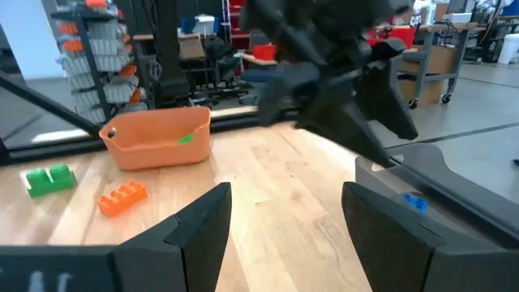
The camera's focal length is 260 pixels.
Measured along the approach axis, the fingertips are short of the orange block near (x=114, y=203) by 9.3 in.
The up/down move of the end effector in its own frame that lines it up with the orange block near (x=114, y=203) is 6.1 in down.
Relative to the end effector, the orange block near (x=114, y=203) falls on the left.
